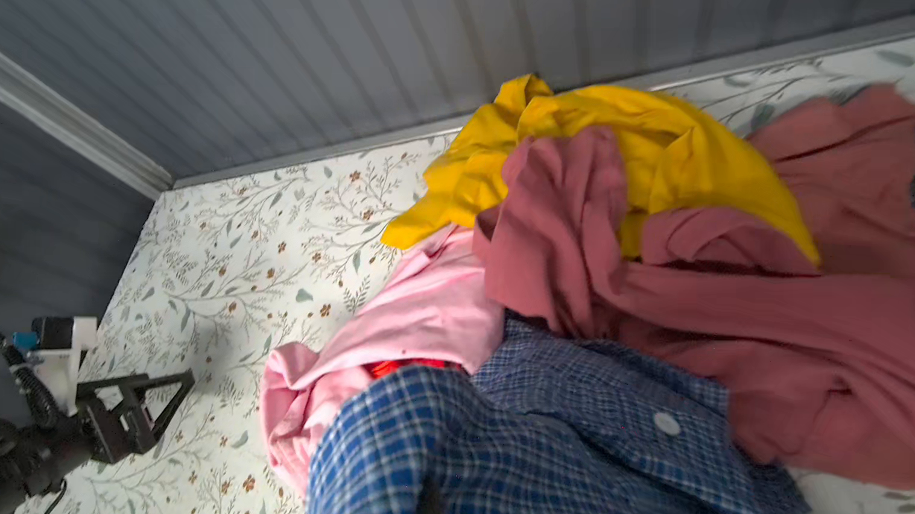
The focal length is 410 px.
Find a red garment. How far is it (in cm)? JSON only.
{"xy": [855, 398], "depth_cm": 22.3}
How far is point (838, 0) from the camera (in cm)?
37.2
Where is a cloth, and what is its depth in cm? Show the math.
Location: (433, 317)
Opposite edges: (264, 437), (483, 281)
Size in pixels = sqrt((483 - 264)**2 + (437 - 281)**2) = 269 px
True size ~ 24.2 cm
Depth = focal length * true size / size in pixels = 410 * 24.2 / 269 = 36.9 cm
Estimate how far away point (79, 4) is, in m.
0.523
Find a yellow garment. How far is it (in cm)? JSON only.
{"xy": [690, 164], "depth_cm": 31.4}
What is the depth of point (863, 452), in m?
0.247
